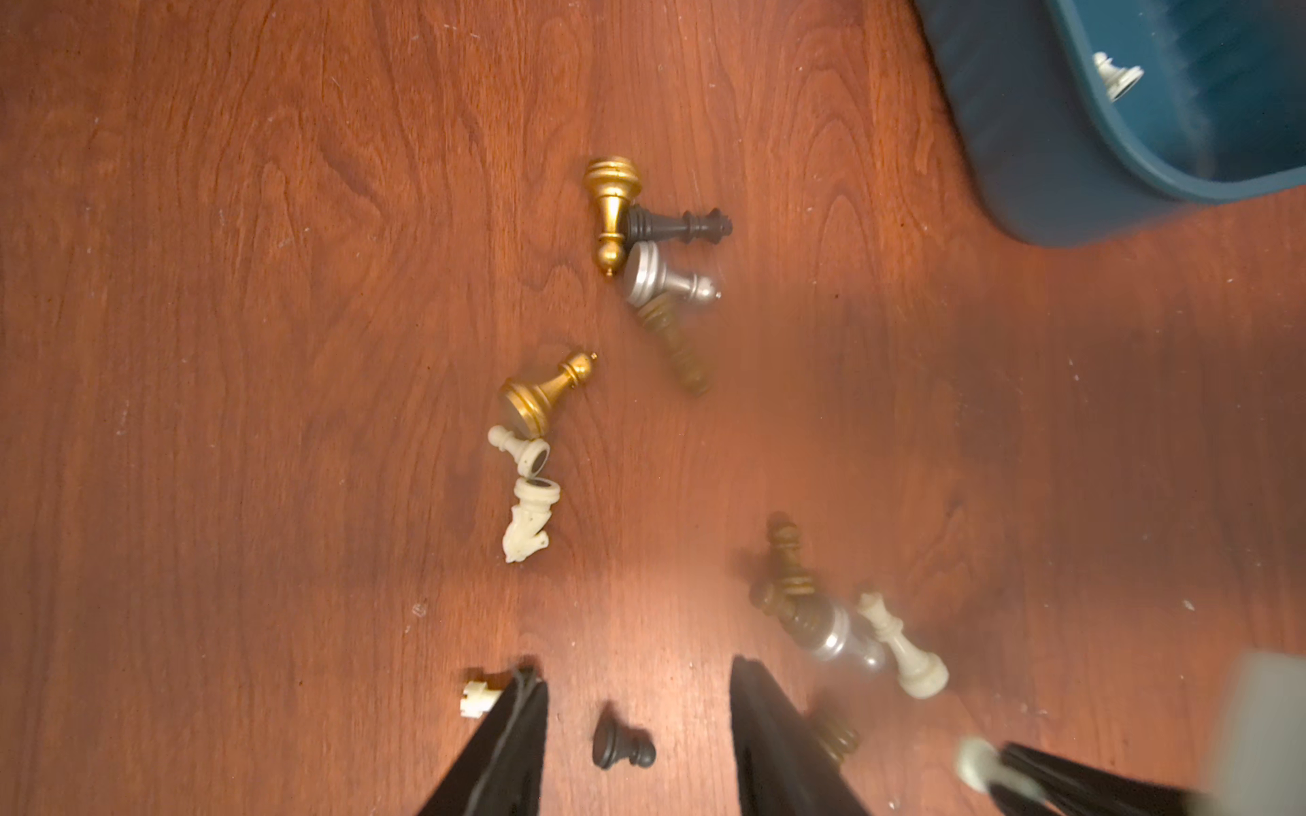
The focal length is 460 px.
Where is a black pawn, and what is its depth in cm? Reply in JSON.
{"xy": [619, 743], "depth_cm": 17.4}
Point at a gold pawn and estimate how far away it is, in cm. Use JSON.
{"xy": [614, 185], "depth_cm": 19.2}
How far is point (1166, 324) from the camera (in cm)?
24.0
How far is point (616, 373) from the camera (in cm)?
20.3
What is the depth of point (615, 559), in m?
0.193
